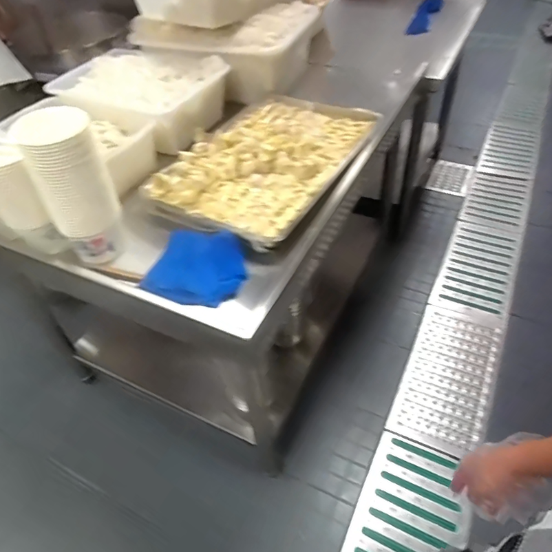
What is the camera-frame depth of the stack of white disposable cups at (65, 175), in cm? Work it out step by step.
Edge pixels: (36, 109), (113, 260)
Actual span across the line of sight: about 34.0 cm
Span in the image = sqrt((113 - 36)^2 + (260 - 109)^2) = 169 px
Focal length: about 440 px
Depth = focal length * actual span / span in the image = 440 * 34.0 / 169 = 88.5 cm
